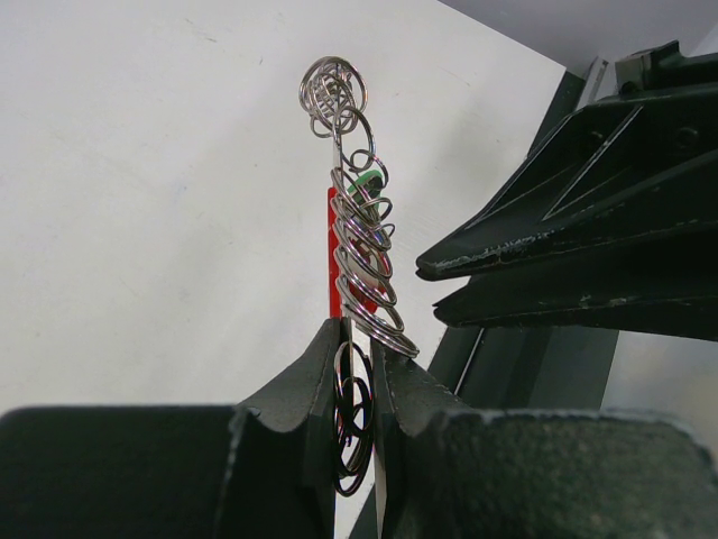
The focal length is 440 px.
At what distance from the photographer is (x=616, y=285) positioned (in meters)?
0.122

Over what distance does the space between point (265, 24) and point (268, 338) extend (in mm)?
423

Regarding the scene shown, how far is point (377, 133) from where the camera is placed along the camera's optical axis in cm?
52.3

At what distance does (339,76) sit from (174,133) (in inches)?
14.33

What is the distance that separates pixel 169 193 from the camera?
0.437 metres

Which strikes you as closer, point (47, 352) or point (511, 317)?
point (511, 317)

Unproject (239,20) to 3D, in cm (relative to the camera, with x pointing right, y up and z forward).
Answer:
(-15.7, 32.9, 56.2)

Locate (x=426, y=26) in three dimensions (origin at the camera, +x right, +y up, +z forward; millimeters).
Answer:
(94, 359, 628)

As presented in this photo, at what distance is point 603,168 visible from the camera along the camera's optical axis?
130mm

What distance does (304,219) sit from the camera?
45.4cm

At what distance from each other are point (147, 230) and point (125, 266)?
1.62 inches

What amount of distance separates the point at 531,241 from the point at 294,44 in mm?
543

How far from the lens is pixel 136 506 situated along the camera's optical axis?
0.029 metres

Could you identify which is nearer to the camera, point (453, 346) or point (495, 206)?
point (495, 206)

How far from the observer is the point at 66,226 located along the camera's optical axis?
0.402 m

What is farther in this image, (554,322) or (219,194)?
(219,194)

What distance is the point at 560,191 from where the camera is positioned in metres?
0.142
